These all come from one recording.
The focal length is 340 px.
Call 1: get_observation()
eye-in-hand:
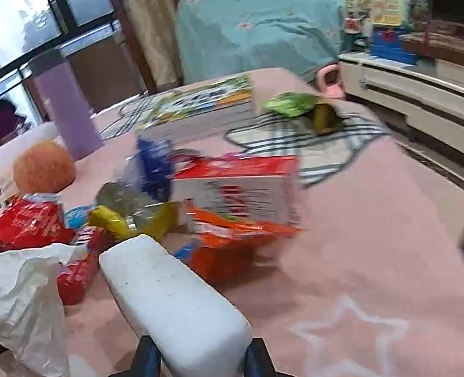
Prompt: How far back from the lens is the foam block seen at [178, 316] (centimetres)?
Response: 10.6 centimetres

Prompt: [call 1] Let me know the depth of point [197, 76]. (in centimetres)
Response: 213.3 centimetres

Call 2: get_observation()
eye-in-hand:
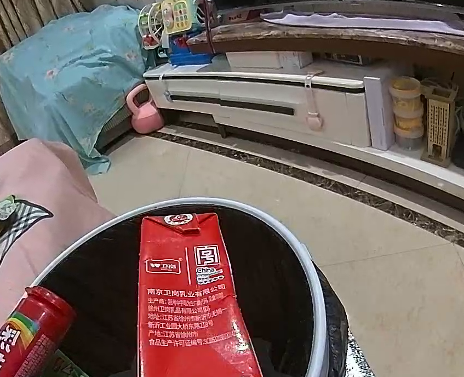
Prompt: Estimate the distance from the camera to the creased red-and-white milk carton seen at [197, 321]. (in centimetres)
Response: 8.8 centimetres

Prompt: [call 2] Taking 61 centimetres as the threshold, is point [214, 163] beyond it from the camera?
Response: yep

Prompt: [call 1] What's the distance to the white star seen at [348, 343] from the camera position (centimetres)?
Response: 14.3 centimetres

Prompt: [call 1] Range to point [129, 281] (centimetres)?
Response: 12.2 centimetres

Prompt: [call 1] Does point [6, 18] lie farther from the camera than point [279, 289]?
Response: yep

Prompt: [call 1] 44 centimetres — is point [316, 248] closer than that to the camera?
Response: yep

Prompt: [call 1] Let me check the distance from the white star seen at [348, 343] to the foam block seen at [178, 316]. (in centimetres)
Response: 8.9 centimetres

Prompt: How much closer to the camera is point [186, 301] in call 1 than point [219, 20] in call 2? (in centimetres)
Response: 118.5 centimetres

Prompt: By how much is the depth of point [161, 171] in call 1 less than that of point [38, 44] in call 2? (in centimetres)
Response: 145.9 centimetres

